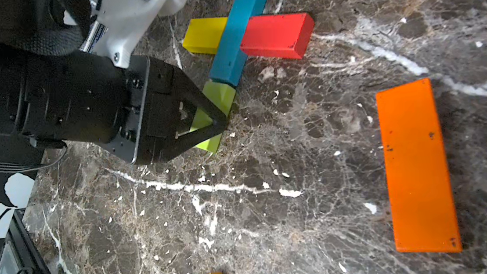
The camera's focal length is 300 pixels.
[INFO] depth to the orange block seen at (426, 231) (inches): 6.0
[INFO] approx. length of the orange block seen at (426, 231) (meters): 0.088
